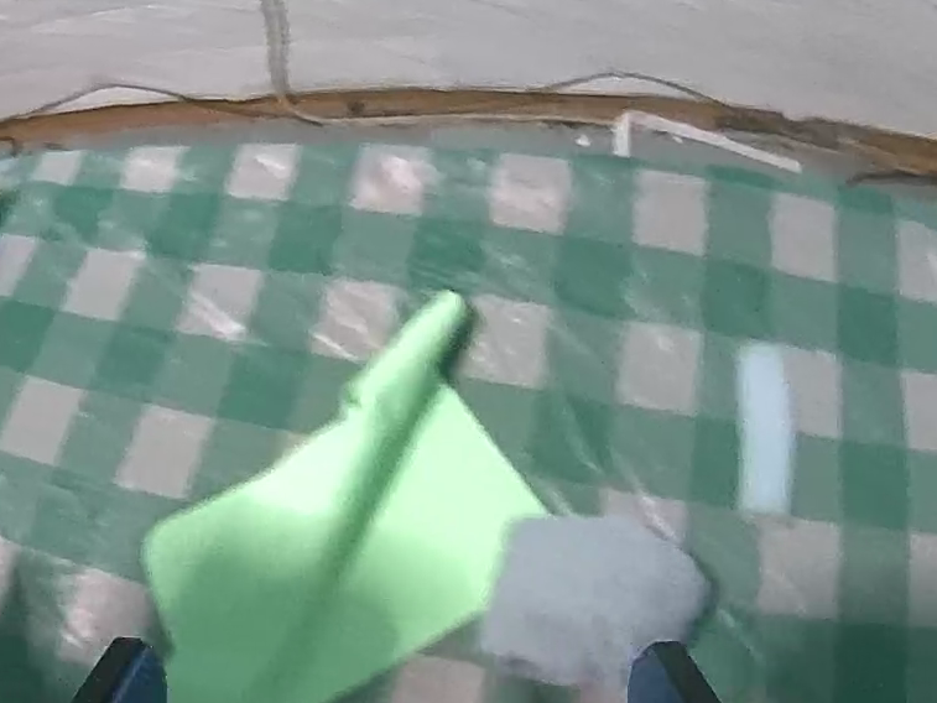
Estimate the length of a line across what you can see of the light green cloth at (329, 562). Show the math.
True span ≈ 8.4 cm
Endpoints: (259, 475), (406, 656)
Apparent span = √((406 - 259)² + (656 - 475)²) = 233 px
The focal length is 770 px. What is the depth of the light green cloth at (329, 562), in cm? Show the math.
Depth = focal length × true span / apparent span = 770 × 8.4 / 233 = 27.8 cm
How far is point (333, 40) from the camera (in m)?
0.803
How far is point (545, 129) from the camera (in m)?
0.834
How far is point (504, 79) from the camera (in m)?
0.819
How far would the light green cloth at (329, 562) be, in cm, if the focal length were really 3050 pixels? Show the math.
Depth = focal length × true span / apparent span = 3050 × 8.4 / 233 = 110.0 cm
